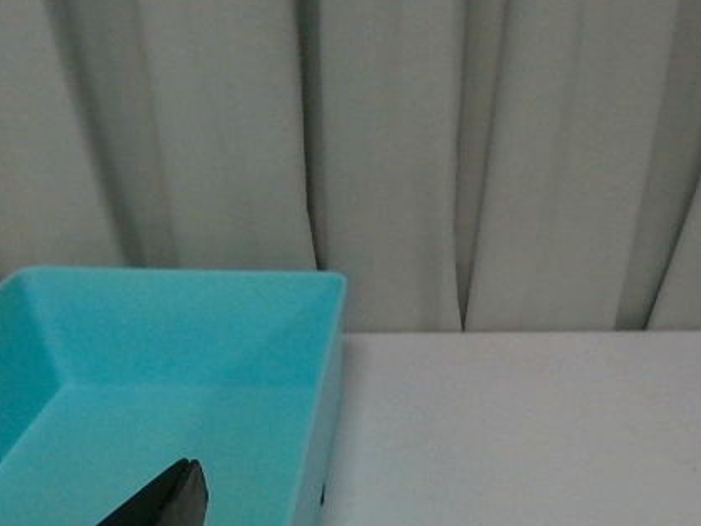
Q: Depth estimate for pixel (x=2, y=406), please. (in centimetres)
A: Roughly 46.2 cm from the viewpoint.
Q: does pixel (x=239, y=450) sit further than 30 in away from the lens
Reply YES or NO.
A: NO
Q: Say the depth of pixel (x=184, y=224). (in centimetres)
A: It's about 53.1 cm away.
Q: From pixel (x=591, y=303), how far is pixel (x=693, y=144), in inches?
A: Roughly 5.9 in in a straight line.
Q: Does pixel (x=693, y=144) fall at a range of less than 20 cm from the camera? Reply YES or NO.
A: NO
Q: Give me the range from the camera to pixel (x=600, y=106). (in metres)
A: Pixel (x=600, y=106) sits about 0.464 m away.
